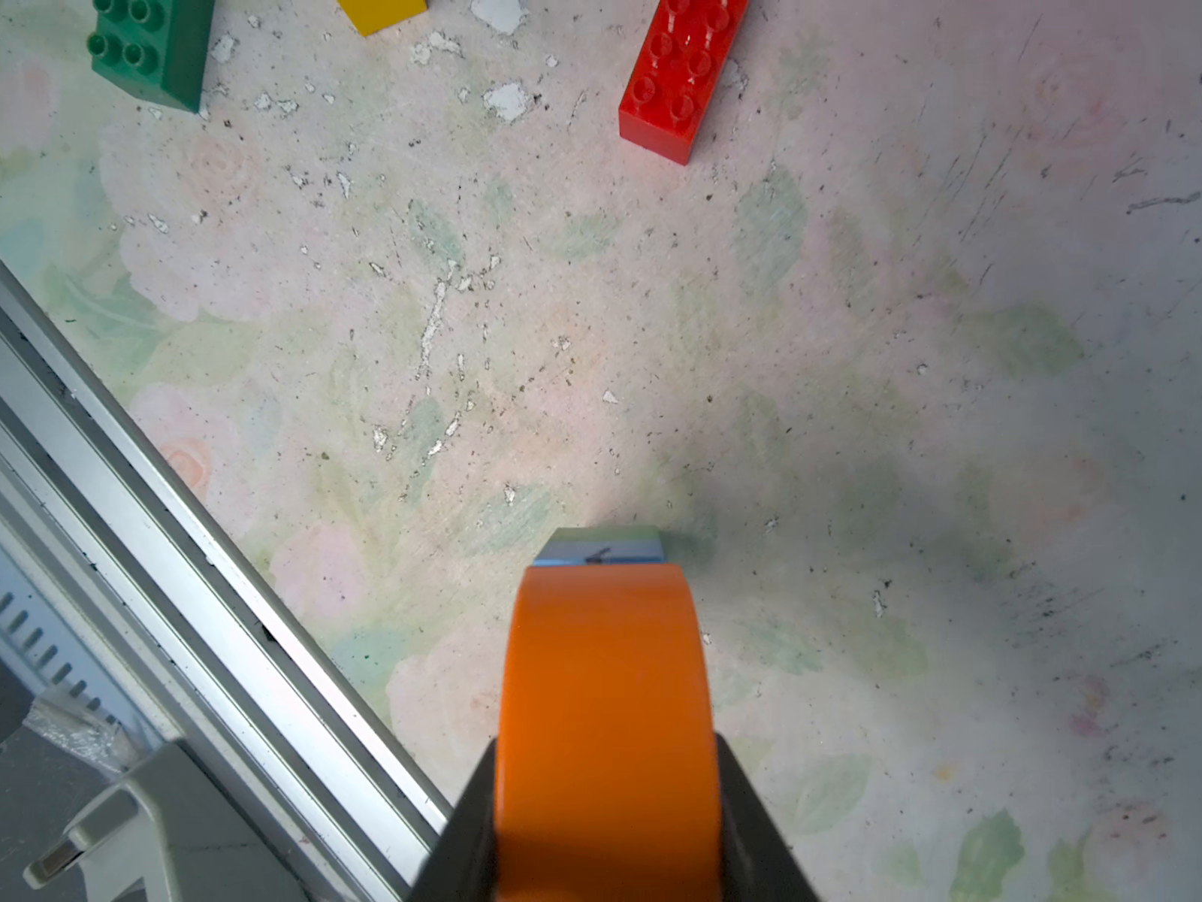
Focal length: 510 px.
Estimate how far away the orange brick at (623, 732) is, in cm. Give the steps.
Real span ≈ 3.1 cm
Endpoints: (499, 732), (713, 732)
Span in the image = 713 − 499 = 214 px
Distance = focal length × real span / span in the image = 510 × 3.1 / 214 = 7.4 cm
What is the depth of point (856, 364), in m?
0.23
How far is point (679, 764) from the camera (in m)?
0.07
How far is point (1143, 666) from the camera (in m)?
0.23
